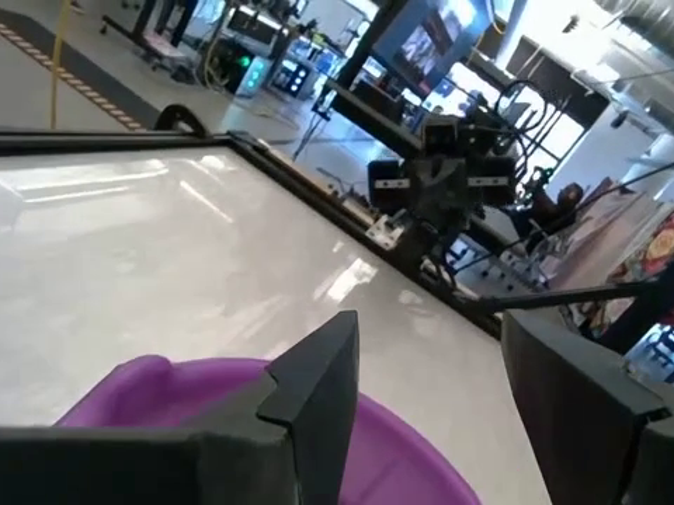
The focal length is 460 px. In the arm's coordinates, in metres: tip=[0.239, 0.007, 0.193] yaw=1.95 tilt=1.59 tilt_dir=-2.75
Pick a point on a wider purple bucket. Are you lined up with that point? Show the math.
Wider purple bucket: at (155, 392)
Spot straight below the gripper: below the image
Offset right in the image ≈ -0.050 m
Offset up in the image ≈ 0.019 m
Image right, in the arm's axes = (cos(yaw), sin(yaw)) = (cos(1.95), sin(1.95)) = (-0.370, 0.929)
Image up, in the arm's axes = (-sin(yaw), cos(yaw)) = (-0.929, -0.370)
Move = offset right × image right + offset up × image up = -0.050 × (-0.370, 0.929) + 0.019 × (-0.929, -0.370) = (0.001, -0.053) m
New position = tip + move = (0.239, 0.007) + (0.001, -0.053) = (0.240, -0.046) m
Distance to move = √(0.001² + (-0.053)²) = 0.053 m
Lined up (within 0.02 m)? 0.053 ≥ 0.02, so no
